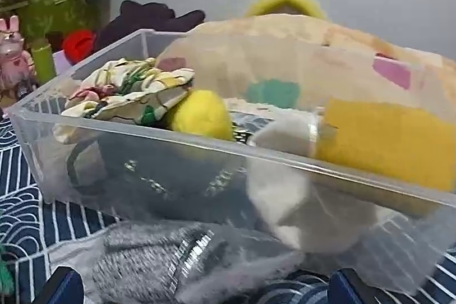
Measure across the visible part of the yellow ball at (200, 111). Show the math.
Real span ≈ 3.4 cm
Endpoints: (174, 107), (230, 117)
Span in pixels = √((230 − 174)² + (117 − 107)²) = 57 px
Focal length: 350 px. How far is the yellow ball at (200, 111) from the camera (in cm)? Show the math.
Depth = focal length × real span ÷ span in pixels = 350 × 3.4 ÷ 57 = 20.9 cm
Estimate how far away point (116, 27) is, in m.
0.73
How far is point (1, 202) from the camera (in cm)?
23.7
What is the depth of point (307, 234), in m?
0.16
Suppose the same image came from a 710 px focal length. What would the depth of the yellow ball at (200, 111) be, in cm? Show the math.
Depth = focal length × real span ÷ span in pixels = 710 × 3.4 ÷ 57 = 42.4 cm
